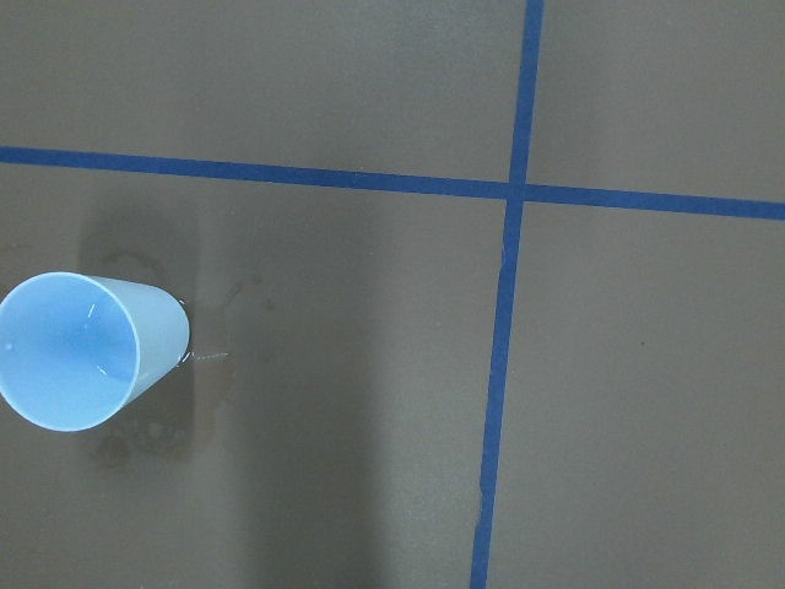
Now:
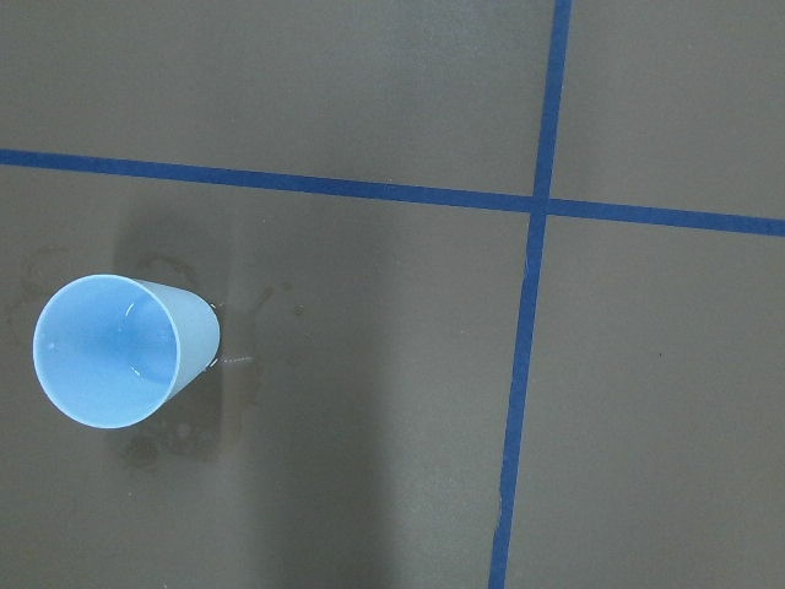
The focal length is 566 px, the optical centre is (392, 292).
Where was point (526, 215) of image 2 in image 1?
[502, 202]
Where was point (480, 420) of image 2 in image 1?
[458, 413]
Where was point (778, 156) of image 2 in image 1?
[762, 136]
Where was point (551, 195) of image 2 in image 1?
[527, 181]
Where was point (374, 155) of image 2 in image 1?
[344, 142]
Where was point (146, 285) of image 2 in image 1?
[104, 282]
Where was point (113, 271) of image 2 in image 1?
[72, 268]
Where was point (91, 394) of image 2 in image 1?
[53, 396]
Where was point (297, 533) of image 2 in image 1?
[274, 532]
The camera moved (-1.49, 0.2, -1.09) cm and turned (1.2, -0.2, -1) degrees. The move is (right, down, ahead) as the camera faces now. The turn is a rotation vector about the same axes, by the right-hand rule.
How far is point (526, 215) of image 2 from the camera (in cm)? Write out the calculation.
Match in image 1: (502, 202)
Lens distortion: small
Without the rotation = (502, 202) rotated by (-1.2, 0.2, 1) degrees = (505, 216)
Disparity in x = 505 - 526 = -21 px
Pixels from centre = 505 - 392 = 113 px
Depth = (focal length × move right - pixels from centre × move ahead) / disparity = (566 × (-1.49) - 113 × (-1.09)) / (-21) = (-843.34 - (-123.17)) / (-21) = -720.17 / (-21) = 34.3 cm
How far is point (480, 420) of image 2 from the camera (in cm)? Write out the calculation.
Match in image 1: (458, 413)
Lens distortion: small
Without the rotation = (458, 413) rotated by (-1.2, 0.2, 1) degrees = (458, 427)
Disparity in x = 458 - 480 = -22 px
Pixels from centre = 458 - 392 = 66 px
Depth = (focal length × move right - pixels from centre × move ahead) / disparity = (566 × (-1.49) - 66 × (-1.09)) / (-22) = (-843.34 - (-71.94)) / (-22) = -771.4 / (-22) = 35.1 cm
